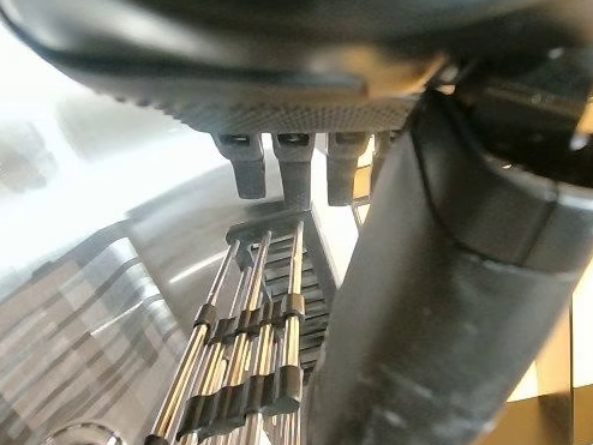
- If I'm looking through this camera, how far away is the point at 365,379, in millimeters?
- 63 mm
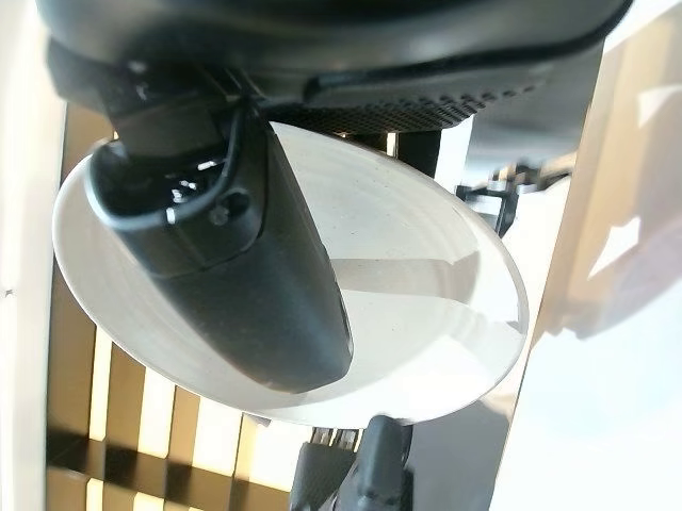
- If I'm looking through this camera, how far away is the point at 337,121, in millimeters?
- 67 mm
